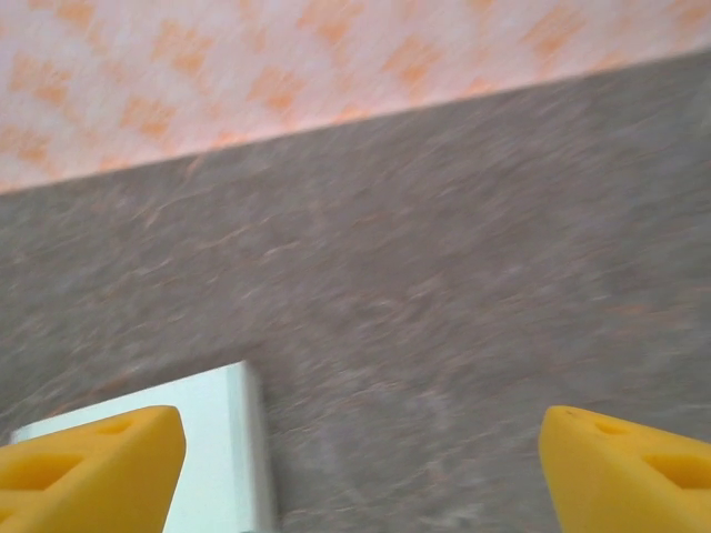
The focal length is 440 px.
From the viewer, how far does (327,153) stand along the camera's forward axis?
17.39 inches

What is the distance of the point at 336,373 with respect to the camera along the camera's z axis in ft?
1.033

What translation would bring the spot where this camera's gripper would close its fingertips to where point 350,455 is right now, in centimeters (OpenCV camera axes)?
(-0.7, 9.1, 19.0)

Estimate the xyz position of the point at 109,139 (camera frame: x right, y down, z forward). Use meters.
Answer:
(-0.274, -0.135, 0.471)

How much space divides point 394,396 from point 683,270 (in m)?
0.231

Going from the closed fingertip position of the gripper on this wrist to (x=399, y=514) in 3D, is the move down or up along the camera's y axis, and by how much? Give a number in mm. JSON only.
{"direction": "down", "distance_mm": 117}

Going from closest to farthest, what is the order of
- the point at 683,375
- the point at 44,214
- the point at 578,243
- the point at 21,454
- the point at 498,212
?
the point at 21,454
the point at 683,375
the point at 578,243
the point at 498,212
the point at 44,214

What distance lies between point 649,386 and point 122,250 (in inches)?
17.50

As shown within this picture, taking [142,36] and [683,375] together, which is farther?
[142,36]

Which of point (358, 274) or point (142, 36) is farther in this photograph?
point (142, 36)

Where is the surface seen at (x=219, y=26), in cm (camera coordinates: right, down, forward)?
(-12.7, -21.4, 38.9)

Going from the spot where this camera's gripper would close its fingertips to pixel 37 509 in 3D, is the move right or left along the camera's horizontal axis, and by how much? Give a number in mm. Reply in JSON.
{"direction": "left", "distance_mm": 43}

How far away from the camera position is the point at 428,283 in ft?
1.124

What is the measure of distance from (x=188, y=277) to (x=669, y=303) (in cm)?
38.0

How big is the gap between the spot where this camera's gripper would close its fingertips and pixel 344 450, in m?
0.212

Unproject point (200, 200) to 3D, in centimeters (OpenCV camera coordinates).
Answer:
(-15.9, -6.2, 43.3)

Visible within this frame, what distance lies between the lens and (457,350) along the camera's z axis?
12.21 inches

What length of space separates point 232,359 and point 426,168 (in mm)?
241

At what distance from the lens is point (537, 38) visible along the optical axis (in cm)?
43.4

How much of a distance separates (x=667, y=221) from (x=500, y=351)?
0.176 meters

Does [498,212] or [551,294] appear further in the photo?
[498,212]

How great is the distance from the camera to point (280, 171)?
17.23 inches

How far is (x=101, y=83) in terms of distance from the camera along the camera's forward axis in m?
0.421

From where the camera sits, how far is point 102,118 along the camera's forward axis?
451mm

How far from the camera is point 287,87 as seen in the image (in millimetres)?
446

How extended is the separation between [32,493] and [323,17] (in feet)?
1.382

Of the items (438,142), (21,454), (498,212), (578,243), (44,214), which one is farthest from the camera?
(44,214)
